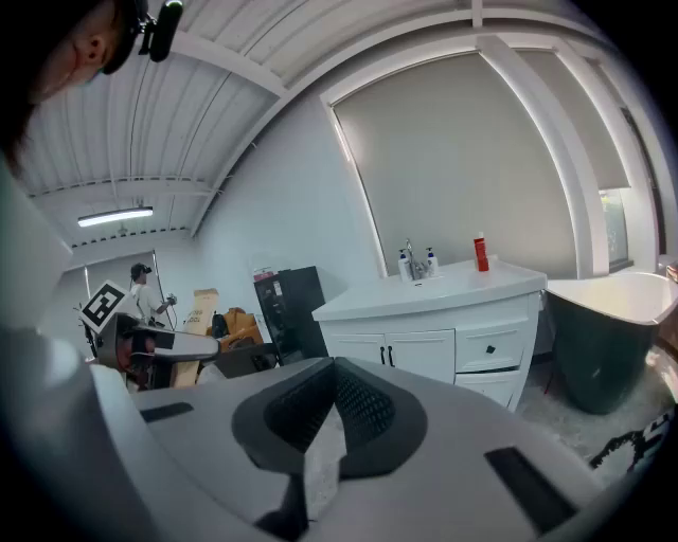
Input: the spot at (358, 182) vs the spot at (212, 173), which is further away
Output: The spot at (212, 173).
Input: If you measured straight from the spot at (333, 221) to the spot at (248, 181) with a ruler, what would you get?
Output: Approx. 1.37 m.
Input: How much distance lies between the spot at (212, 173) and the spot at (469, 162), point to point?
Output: Approx. 3.06 m.
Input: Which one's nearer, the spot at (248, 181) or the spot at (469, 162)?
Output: The spot at (469, 162).
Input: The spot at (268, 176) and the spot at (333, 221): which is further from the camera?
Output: The spot at (268, 176).
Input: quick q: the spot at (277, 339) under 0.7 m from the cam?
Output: No.
